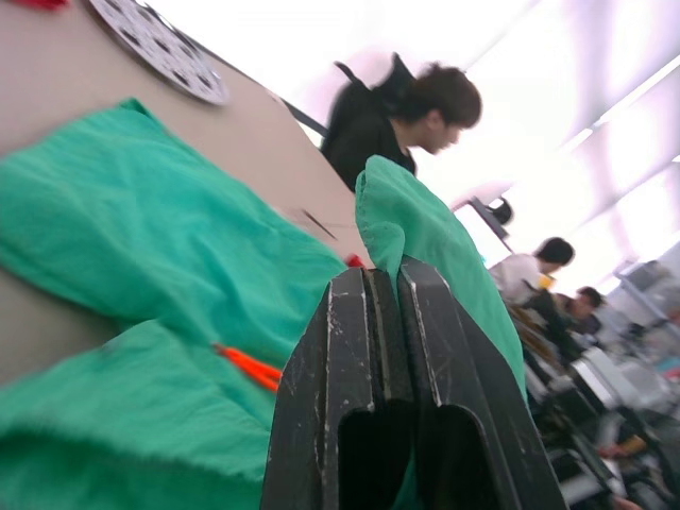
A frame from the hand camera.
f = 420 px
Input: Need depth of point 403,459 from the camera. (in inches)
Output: 2.4
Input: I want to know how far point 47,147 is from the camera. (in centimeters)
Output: 24.7
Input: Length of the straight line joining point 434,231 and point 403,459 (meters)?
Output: 0.070
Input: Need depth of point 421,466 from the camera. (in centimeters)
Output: 6.2
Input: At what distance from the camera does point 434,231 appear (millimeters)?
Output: 119
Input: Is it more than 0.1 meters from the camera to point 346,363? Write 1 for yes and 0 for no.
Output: 0
